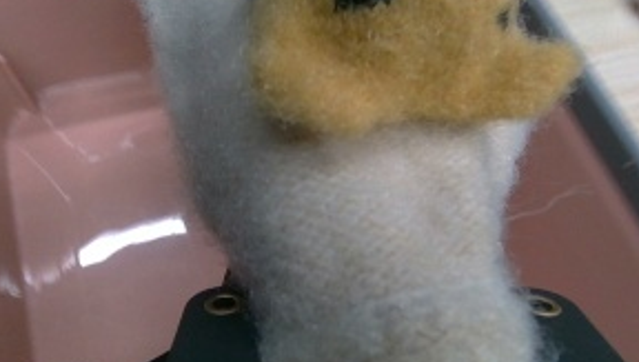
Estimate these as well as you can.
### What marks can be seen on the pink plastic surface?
Thin, light scratches

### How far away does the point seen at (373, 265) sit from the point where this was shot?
6.5 centimetres

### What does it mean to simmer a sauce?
Cook it just below boiling

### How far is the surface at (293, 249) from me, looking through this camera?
6.8 centimetres

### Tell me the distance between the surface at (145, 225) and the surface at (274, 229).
13.7 centimetres

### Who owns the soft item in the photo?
The photo can't tell me who owns it.

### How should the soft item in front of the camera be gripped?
Gently, around its body

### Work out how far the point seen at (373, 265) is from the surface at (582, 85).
11.7 centimetres

